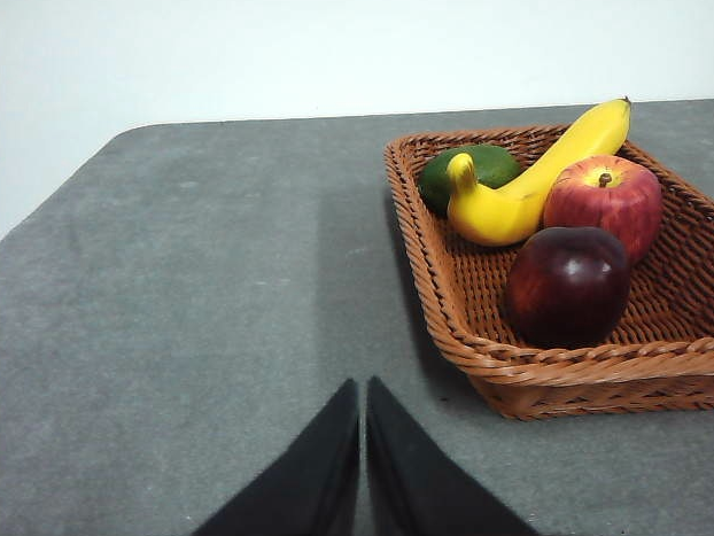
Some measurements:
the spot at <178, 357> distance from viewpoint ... 310 millimeters
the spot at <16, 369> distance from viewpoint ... 305 millimeters
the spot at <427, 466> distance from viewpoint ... 82 millimeters
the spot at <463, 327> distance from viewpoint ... 232 millimeters
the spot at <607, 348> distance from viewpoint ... 212 millimeters
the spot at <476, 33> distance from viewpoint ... 664 millimeters
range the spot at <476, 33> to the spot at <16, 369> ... 614 millimeters
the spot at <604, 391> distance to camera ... 241 millimeters
